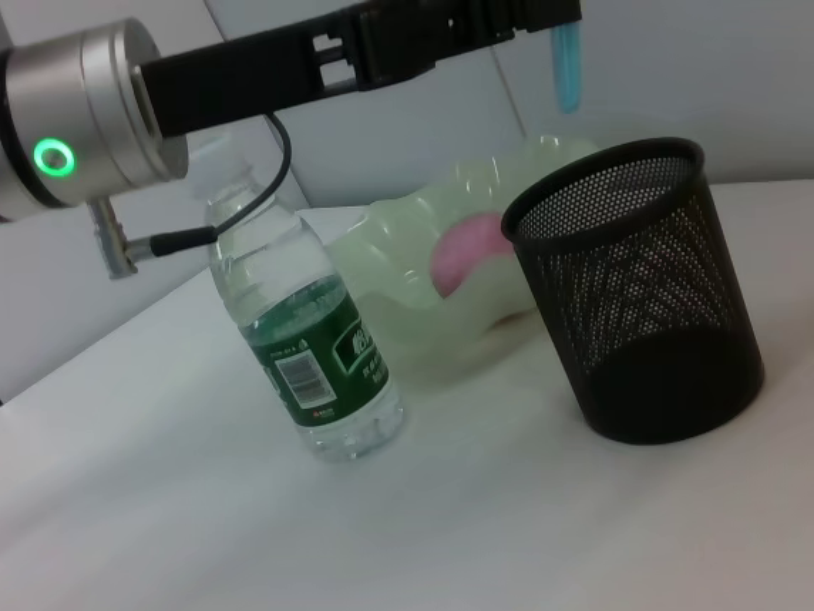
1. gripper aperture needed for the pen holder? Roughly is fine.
~76 millimeters
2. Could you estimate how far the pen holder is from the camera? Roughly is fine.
~323 millimeters
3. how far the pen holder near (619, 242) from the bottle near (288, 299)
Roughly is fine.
~165 millimeters
